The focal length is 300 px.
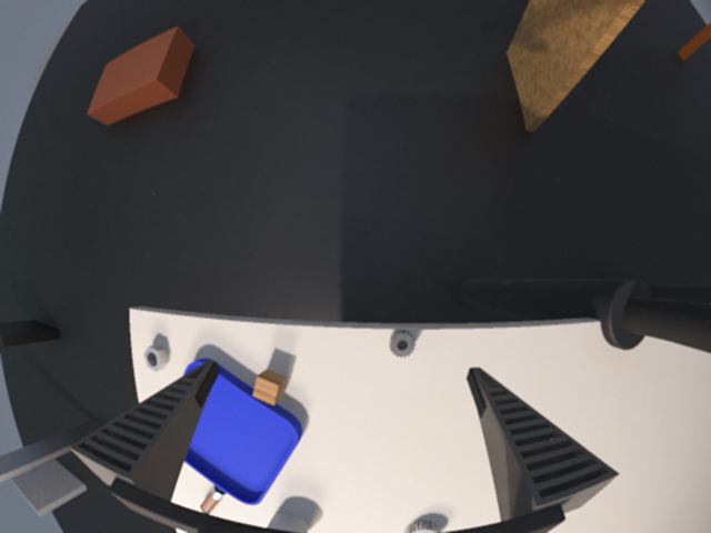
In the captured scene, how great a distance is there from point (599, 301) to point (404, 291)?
0.856m

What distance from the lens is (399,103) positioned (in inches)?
45.76

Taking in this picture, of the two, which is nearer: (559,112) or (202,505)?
(202,505)

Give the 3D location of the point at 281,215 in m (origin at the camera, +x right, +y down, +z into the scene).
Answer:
(-0.308, -0.210, 1.201)

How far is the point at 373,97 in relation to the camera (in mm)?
1178

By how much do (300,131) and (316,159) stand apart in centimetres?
16.5

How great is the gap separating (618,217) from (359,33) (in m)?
1.573

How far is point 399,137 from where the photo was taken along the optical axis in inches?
45.50

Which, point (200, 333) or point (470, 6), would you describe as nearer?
point (200, 333)

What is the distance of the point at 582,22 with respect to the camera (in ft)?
1.614

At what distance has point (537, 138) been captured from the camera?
42.50 inches

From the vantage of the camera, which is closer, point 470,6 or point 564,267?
point 564,267

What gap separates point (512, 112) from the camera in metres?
1.097

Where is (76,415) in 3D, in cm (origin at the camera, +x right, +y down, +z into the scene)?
(-217.9, 116.6, 136.9)

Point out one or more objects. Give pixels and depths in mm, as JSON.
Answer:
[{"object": "gear", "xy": [402, 349], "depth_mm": 289}, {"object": "nut", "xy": [152, 360], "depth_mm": 332}, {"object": "block", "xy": [269, 386], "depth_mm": 290}, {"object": "battery", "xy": [212, 500], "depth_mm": 300}, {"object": "tray", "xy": [241, 439], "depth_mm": 316}]

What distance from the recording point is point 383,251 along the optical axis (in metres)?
1.143

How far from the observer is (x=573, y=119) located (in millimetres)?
1055

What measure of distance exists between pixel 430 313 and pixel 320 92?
108.9 cm
